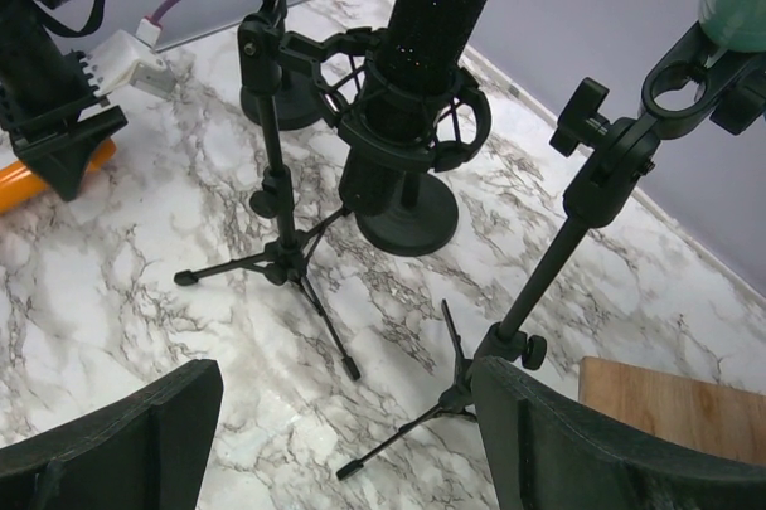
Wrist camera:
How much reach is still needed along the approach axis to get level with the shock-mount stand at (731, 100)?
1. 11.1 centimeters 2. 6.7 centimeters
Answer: 2. 6.7 centimeters
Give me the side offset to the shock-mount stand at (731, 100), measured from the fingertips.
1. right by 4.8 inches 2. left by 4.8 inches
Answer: 1. right by 4.8 inches
